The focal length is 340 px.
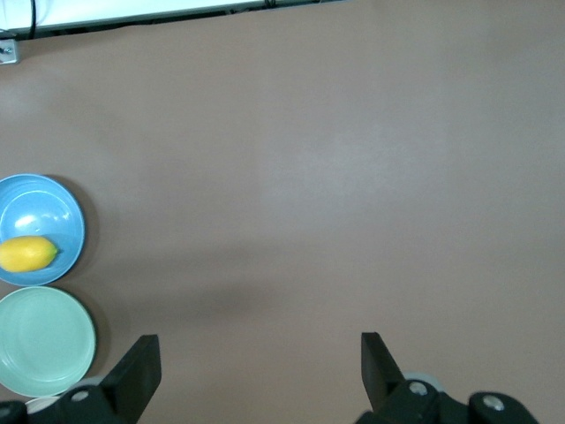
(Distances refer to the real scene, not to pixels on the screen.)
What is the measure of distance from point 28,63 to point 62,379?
57.2 centimetres

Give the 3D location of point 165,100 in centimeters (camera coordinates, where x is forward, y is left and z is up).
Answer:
(60.4, 21.2, 20.1)

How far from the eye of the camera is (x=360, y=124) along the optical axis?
0.596m

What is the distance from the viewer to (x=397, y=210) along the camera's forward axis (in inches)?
23.57

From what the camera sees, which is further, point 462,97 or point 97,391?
point 462,97

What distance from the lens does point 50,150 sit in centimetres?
61.2

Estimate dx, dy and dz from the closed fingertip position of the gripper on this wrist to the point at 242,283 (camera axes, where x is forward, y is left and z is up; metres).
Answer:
(0.446, 0.065, -0.064)

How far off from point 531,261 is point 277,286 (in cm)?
45.0

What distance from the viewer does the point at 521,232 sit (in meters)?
0.594

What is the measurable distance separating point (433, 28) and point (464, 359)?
1.922 ft

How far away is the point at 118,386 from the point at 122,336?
0.585 meters

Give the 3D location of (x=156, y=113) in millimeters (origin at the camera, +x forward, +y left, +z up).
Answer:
(605, 228, 178)

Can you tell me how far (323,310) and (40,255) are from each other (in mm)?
492

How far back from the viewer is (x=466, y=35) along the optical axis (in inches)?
23.07

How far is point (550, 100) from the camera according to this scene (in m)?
0.585

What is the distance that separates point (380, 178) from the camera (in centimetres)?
59.8

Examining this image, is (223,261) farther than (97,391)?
Yes

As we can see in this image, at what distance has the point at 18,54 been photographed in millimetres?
609

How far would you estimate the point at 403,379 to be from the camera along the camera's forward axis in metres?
0.113

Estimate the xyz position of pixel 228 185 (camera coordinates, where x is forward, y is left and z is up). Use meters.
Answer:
(0.605, 0.100, 0.050)

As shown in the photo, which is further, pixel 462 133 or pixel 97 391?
pixel 462 133

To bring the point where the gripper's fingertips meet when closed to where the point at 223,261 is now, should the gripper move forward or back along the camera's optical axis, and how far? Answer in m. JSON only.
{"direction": "forward", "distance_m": 0.446}

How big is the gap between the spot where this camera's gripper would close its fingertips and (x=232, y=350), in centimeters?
49.5

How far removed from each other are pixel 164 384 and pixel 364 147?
1.835 ft

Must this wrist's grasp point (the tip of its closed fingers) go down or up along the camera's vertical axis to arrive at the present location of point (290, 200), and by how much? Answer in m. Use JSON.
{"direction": "up", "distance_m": 0.082}
